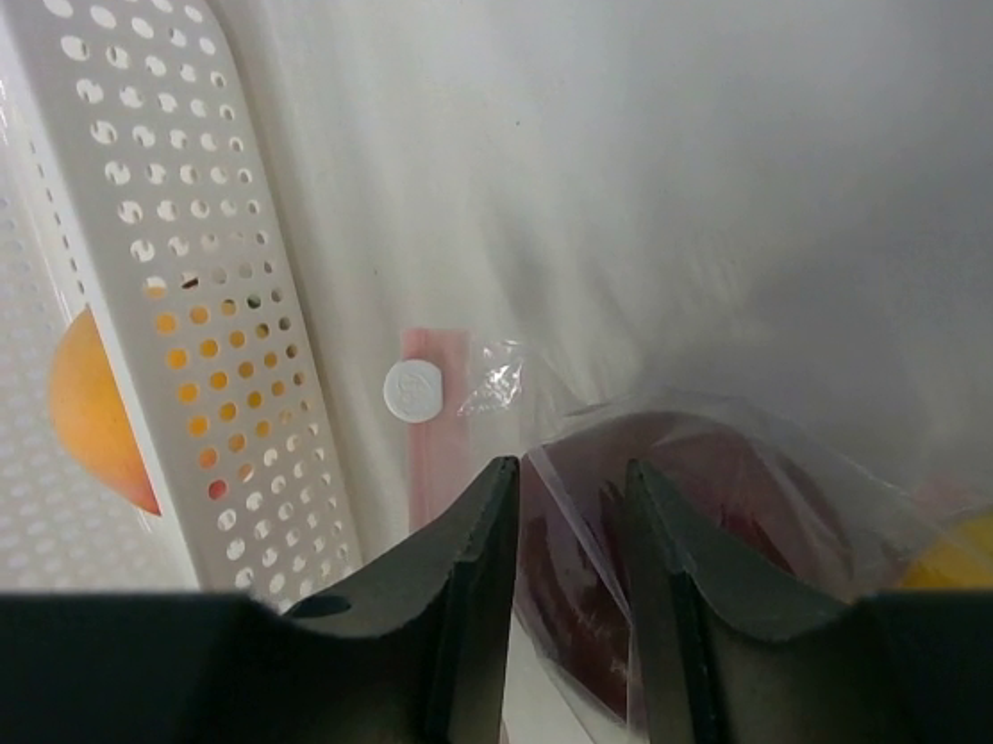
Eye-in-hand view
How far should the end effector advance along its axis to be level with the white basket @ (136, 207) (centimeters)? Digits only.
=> 9.2
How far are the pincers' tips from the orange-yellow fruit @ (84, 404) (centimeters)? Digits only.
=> 18.3
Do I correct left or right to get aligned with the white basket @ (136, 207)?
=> left
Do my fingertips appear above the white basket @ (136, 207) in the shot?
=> no
